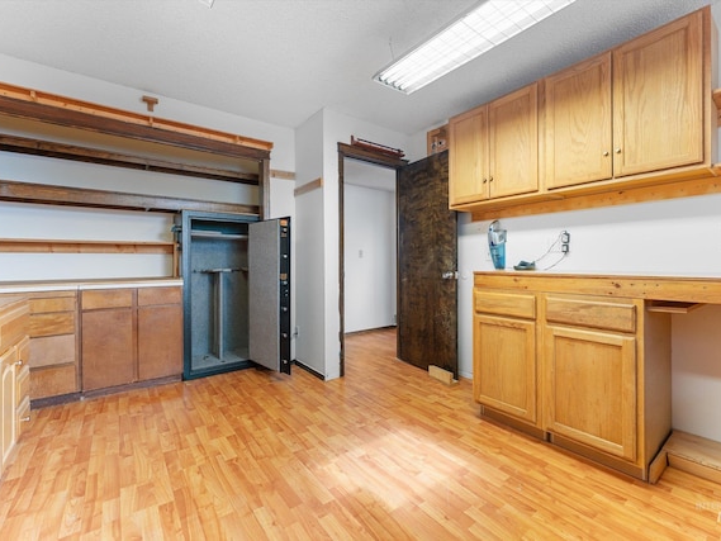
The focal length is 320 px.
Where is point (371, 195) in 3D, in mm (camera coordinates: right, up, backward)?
(199, 1260, -5465)

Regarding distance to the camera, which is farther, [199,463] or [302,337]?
[302,337]

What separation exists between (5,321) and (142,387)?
1.46 metres

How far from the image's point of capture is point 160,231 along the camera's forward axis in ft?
11.2

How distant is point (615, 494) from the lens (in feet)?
5.05

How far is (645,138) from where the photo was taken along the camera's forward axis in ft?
5.84

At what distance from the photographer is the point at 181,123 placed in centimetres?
309

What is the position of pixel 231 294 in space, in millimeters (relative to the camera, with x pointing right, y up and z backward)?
(-1499, -280, -3819)

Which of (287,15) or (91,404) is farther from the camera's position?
(91,404)

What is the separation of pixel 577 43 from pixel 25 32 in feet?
11.9

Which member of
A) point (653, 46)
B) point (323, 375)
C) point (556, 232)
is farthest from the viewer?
point (323, 375)

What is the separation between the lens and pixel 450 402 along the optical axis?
2.63 metres

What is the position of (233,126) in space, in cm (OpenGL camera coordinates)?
(-131, 150, -340)

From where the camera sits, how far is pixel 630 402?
1.64 m

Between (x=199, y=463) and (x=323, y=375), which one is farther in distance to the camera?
(x=323, y=375)

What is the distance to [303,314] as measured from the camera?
11.5ft

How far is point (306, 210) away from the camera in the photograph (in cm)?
352

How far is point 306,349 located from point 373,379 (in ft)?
2.63

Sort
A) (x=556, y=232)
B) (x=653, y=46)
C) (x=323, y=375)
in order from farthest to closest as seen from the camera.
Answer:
(x=323, y=375) → (x=556, y=232) → (x=653, y=46)

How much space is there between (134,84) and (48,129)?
2.65 feet

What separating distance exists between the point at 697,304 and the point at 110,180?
456 centimetres

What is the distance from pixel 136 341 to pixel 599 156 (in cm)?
379

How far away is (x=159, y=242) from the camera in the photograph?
3325 mm
